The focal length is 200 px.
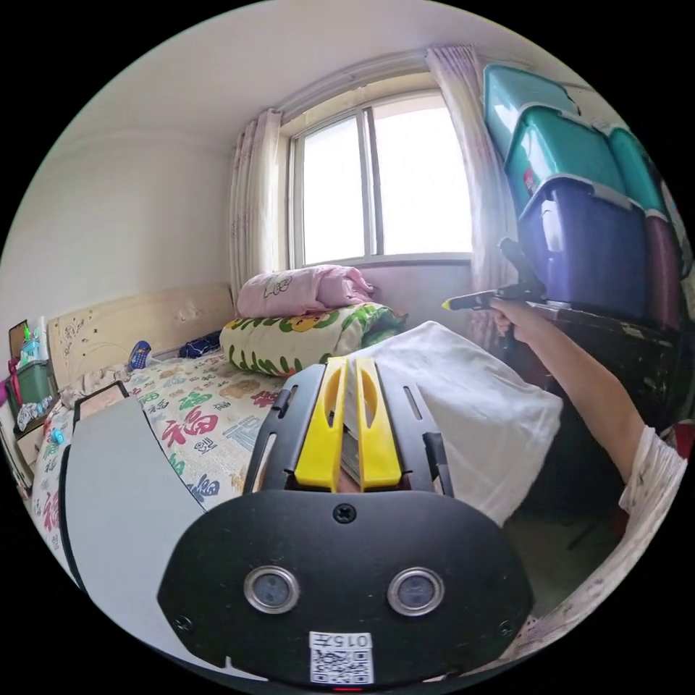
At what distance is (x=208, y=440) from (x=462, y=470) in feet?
3.240

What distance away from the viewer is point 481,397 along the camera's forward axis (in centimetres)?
44.1

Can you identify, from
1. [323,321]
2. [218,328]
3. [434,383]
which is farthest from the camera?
[218,328]

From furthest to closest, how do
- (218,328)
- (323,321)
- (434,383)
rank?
(218,328) → (323,321) → (434,383)

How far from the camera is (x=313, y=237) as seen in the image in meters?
2.335

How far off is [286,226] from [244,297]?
1382mm

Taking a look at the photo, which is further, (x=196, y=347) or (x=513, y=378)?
(x=196, y=347)

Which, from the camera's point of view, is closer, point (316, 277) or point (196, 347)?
point (316, 277)

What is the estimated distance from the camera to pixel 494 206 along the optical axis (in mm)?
892

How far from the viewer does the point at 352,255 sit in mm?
2127

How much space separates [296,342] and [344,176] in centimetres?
210.9

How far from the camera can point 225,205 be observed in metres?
2.470

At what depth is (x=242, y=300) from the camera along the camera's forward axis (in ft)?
5.684

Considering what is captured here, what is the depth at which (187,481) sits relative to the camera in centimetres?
51.2

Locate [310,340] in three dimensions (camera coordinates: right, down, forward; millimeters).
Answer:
(-220, -72, 1129)

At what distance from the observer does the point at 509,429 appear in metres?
0.351

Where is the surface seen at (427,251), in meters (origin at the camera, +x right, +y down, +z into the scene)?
(0.721, -0.944, 1.666)

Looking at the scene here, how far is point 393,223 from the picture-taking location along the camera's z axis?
5.798ft

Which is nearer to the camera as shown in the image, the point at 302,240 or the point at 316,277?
the point at 316,277

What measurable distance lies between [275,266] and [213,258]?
133.0 cm

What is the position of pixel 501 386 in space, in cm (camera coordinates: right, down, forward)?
(43.2, 9.3, 47.9)

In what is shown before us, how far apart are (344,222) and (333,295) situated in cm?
141.0

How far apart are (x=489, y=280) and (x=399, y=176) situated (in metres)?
1.443
